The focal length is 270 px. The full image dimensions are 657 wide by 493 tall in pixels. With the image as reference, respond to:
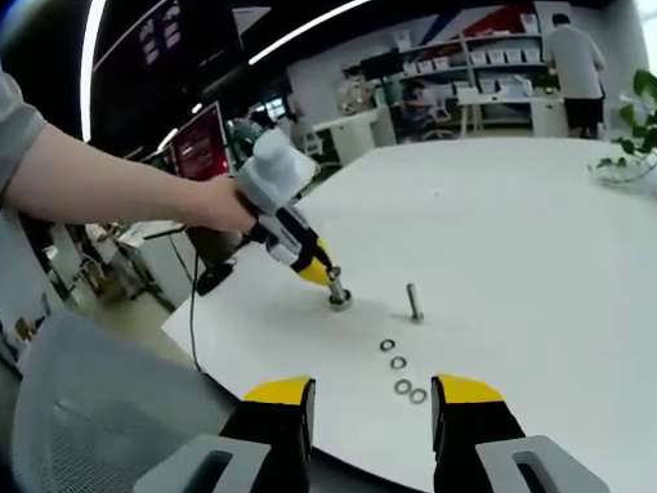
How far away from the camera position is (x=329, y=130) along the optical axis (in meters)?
3.65

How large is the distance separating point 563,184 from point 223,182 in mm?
696

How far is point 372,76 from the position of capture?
11.190ft

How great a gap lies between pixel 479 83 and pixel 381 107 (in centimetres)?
205.6

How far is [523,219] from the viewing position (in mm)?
415

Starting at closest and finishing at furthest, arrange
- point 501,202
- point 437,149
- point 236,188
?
point 236,188, point 501,202, point 437,149

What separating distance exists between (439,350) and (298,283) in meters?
0.29

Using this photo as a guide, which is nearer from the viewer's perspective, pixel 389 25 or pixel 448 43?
pixel 448 43

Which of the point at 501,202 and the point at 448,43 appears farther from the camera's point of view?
the point at 448,43

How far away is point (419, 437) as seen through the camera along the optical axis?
201 millimetres

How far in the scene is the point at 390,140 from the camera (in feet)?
12.29

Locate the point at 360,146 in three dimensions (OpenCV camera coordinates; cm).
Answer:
(38.9, -132.1, 339.9)

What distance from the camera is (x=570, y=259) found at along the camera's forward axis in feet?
0.95

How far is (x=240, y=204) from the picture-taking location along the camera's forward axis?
11.44 inches

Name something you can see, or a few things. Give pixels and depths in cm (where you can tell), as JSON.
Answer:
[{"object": "dark wall screens", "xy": [168, 34]}, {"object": "large white table", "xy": [548, 220], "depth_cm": 38.1}]

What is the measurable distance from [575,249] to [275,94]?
5.83m

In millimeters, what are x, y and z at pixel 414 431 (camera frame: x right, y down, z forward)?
(77, 177, 207)

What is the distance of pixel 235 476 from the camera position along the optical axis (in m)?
0.05
